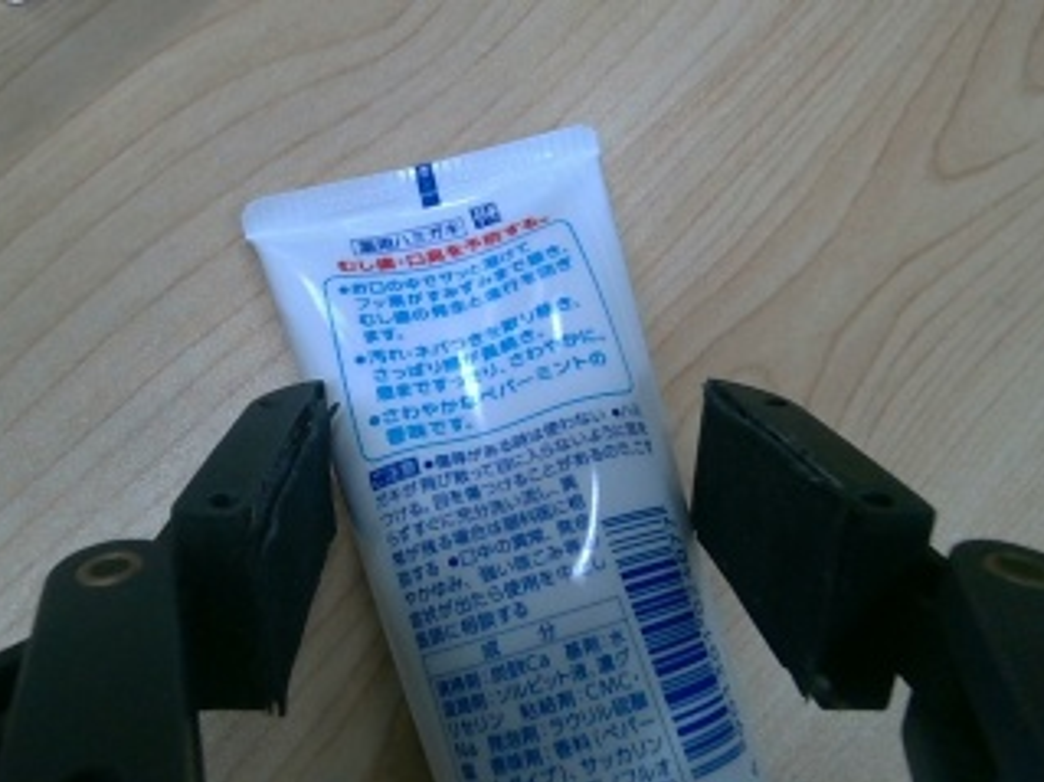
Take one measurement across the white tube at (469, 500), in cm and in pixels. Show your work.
Real span ~ 4.6 cm
Endpoints: (358, 530), (669, 449)
Span in the image = sqrt((669 - 358)**2 + (530 - 449)**2) = 321 px
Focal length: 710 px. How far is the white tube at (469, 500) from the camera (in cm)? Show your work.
Depth = focal length * real span / span in the image = 710 * 4.6 / 321 = 10.2 cm
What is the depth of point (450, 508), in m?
0.106
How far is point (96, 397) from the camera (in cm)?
11.8
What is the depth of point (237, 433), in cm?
8.2
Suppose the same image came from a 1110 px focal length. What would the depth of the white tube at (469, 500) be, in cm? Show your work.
Depth = focal length * real span / span in the image = 1110 * 4.6 / 321 = 15.9 cm
